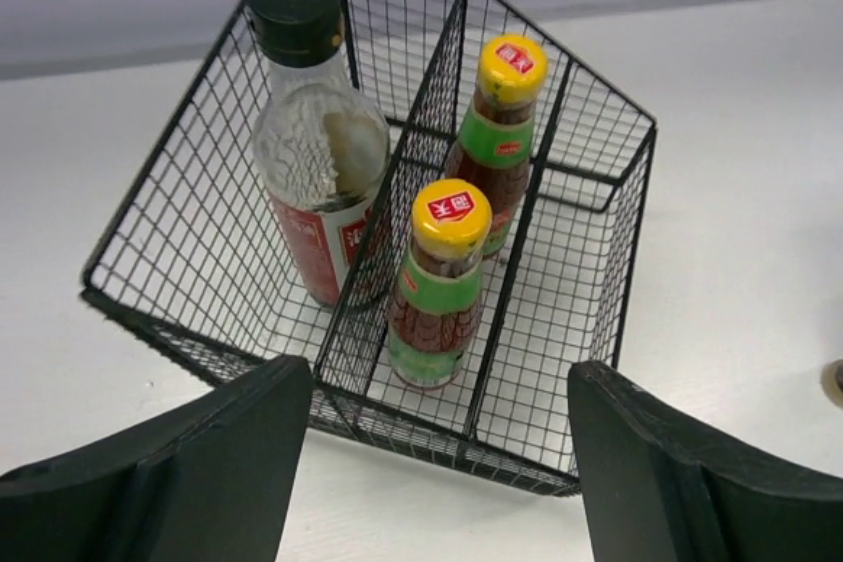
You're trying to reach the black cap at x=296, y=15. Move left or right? left
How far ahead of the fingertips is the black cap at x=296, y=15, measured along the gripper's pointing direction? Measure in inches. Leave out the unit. 4.3
